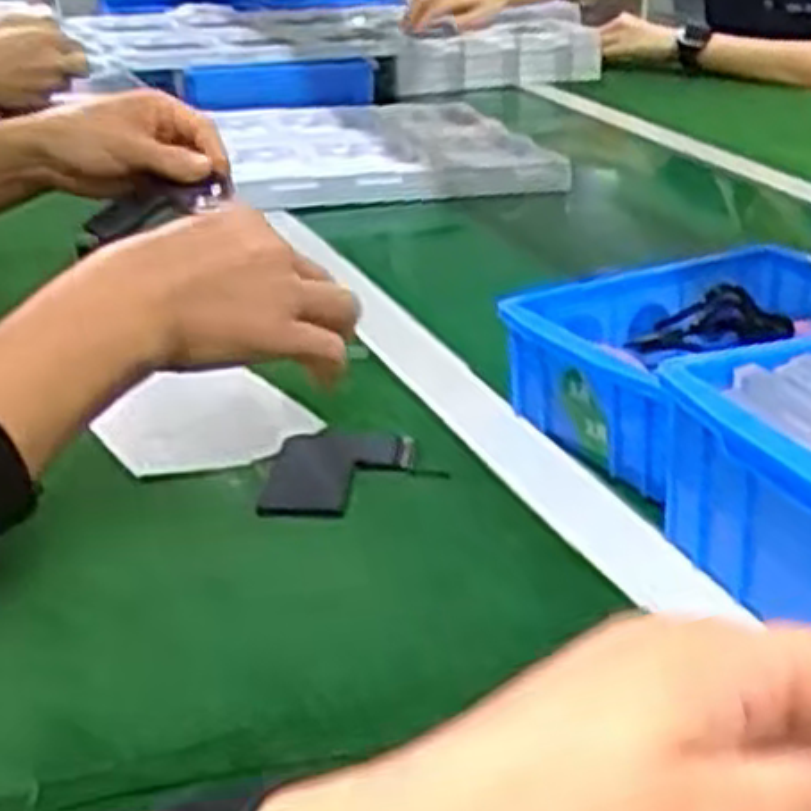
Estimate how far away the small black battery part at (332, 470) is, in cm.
60.8
